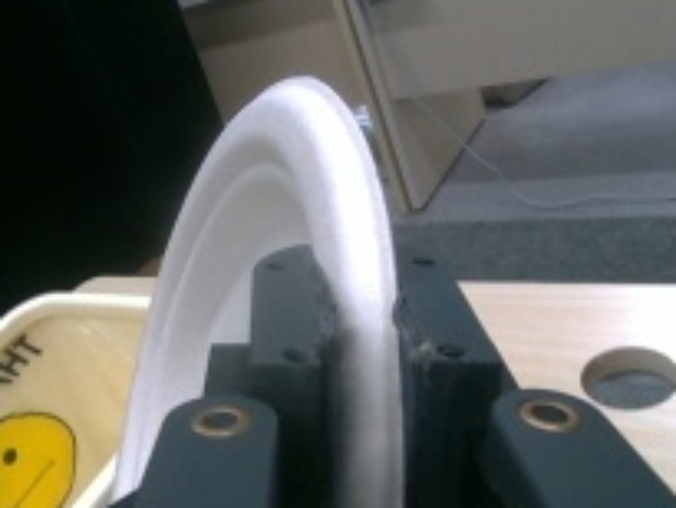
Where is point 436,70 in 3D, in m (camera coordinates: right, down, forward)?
(0.230, -0.435, 1.726)

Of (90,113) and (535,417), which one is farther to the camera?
(90,113)

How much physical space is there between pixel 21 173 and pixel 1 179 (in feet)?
0.16

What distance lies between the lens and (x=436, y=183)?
2.06 metres

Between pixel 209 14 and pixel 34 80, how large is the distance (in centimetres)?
59.0

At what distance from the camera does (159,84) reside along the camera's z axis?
1.50 metres

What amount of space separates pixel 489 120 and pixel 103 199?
127.2 cm

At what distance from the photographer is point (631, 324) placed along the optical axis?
17.53 inches

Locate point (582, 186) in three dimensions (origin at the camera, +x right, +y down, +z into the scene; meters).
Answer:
(0.600, -0.168, 1.835)

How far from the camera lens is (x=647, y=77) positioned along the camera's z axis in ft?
7.29

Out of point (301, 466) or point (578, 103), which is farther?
point (578, 103)

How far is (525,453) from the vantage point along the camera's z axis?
67 millimetres

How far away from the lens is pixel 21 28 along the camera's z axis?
4.689 feet

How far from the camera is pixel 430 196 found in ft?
6.62

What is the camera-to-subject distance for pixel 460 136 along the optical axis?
85.47 inches

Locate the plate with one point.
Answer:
(272, 232)

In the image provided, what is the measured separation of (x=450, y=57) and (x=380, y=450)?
5.562ft

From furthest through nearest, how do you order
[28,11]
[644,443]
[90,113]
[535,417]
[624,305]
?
[90,113] > [28,11] > [624,305] > [644,443] > [535,417]
